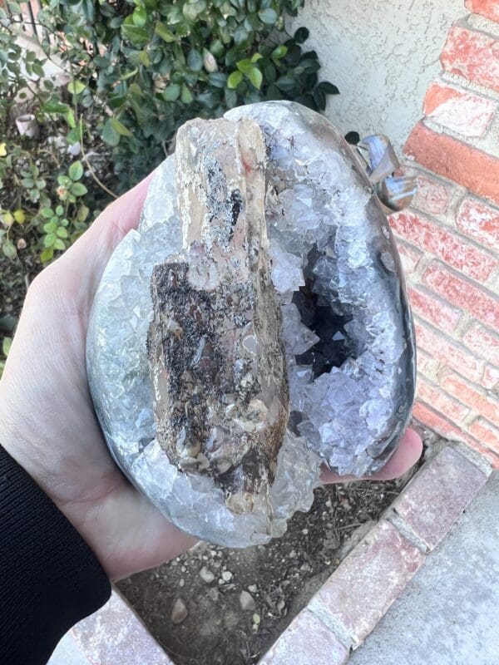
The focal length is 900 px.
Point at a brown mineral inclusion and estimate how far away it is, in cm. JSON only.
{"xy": [221, 318], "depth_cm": 31.4}
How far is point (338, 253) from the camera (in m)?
0.352
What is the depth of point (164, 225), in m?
0.367
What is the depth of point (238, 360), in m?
0.314
